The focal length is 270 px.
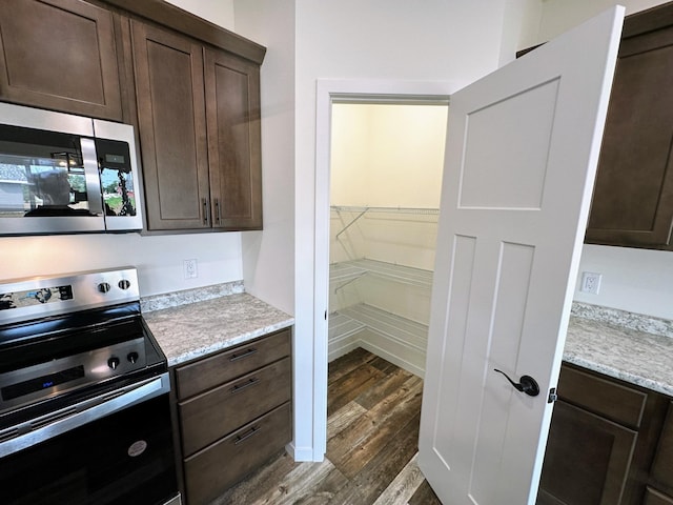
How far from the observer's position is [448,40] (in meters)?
1.32

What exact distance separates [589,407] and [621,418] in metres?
0.10

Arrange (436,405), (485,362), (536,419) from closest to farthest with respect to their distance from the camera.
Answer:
1. (536,419)
2. (485,362)
3. (436,405)

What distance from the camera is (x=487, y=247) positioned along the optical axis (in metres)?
1.14

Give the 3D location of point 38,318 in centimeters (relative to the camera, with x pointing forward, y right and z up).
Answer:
(121, -131, -29)

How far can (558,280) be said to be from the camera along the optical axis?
88 centimetres

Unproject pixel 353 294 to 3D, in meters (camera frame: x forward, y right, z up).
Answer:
(3.00, 0.19, -0.45)

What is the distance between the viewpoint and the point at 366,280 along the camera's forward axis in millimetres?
2961

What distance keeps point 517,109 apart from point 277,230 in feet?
4.08

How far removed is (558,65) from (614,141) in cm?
68

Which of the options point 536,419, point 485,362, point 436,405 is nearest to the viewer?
point 536,419

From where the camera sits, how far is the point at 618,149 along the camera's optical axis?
1.23 meters

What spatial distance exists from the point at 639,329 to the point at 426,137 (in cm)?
184

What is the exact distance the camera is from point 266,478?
161 cm

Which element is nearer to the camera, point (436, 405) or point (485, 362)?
point (485, 362)

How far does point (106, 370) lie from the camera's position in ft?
3.39

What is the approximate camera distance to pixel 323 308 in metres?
1.59

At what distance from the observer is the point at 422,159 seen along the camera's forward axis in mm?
2377

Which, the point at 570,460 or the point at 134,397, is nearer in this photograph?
the point at 134,397

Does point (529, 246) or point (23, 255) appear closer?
point (529, 246)

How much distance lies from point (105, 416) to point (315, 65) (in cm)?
172

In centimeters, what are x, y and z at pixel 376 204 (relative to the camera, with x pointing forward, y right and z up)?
(276, 41, 48)

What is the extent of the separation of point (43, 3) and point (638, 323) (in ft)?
9.80
